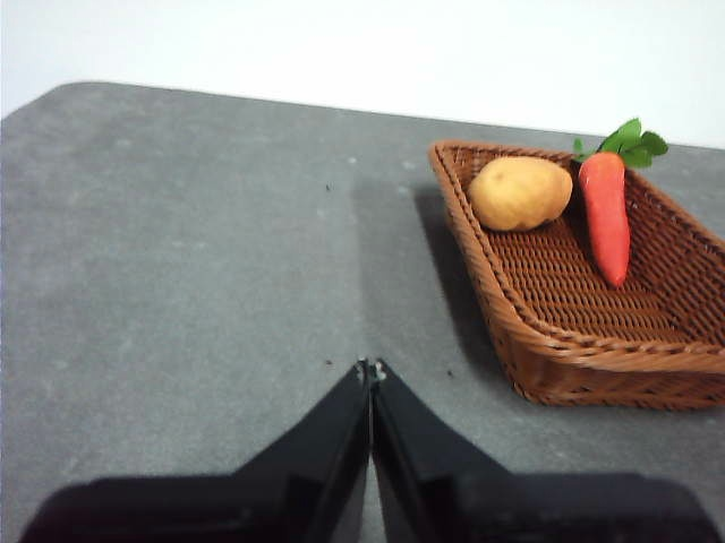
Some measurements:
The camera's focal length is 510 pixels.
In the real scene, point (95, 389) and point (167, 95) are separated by 52.2 centimetres, point to point.
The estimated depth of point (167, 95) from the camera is 67.9 centimetres.
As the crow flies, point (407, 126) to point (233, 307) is 46.4 centimetres.
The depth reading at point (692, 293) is 36.4 centimetres.
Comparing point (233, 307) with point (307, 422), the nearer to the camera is point (307, 422).
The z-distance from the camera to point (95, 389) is 26.6 centimetres.
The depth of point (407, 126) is 71.5 centimetres.
